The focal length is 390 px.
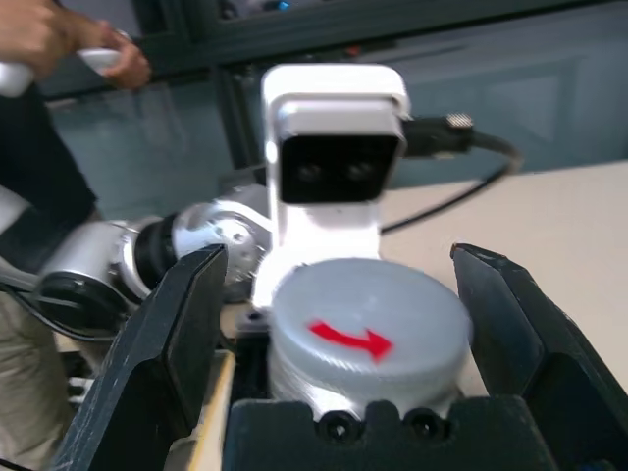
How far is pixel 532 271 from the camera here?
0.423m

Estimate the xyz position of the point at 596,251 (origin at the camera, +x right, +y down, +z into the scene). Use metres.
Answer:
(0.332, 0.019, 0.436)

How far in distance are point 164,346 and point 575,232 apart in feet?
1.794

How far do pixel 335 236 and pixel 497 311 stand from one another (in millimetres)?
96

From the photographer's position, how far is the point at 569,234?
47.8cm

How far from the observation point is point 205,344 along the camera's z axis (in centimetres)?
9.9

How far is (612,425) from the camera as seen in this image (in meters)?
0.063

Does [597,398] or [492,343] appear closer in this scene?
[597,398]

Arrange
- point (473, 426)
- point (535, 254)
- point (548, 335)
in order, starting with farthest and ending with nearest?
1. point (535, 254)
2. point (548, 335)
3. point (473, 426)

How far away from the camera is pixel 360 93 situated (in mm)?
141

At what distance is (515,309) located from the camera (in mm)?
86

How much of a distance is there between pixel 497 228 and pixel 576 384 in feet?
1.654

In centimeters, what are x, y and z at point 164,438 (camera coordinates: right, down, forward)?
(-3.0, 4.2, 8.0)

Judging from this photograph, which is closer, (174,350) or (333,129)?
(174,350)

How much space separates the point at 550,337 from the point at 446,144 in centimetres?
10.4

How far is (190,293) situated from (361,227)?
0.106m

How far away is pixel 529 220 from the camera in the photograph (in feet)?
1.738

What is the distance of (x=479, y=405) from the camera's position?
59 mm

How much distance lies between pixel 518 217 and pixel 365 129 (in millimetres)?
492

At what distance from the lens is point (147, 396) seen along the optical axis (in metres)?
0.074

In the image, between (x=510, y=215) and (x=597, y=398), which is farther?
(x=510, y=215)

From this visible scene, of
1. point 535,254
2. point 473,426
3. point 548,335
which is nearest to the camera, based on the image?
point 473,426

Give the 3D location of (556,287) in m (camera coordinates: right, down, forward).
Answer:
(0.258, 0.054, 0.393)
